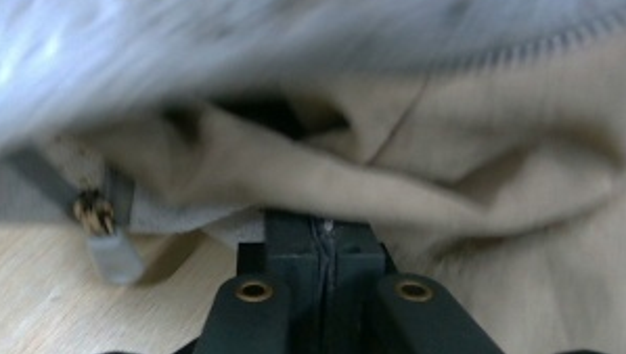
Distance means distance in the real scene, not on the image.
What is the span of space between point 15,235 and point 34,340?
2.7 cm

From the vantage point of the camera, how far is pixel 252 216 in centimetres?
9.6

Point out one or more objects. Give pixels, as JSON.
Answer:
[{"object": "garment", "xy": [495, 195]}, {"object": "bag", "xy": [170, 30]}]

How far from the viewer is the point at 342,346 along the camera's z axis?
7.9cm

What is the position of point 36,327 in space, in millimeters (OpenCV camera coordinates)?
(-66, 36, 101)

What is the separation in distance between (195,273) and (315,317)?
3.0cm

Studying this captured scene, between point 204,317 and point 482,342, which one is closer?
point 482,342

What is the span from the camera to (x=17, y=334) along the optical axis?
0.327ft

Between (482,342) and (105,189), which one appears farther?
(105,189)

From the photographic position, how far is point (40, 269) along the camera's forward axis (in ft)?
0.349

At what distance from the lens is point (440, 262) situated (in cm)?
10.0

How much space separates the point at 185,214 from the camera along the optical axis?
91 millimetres

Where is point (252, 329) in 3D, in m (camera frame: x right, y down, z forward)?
(-0.008, 0.021, 0.062)

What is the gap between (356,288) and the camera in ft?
0.256

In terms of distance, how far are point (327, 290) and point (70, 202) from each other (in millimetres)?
54

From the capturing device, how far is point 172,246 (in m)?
0.094
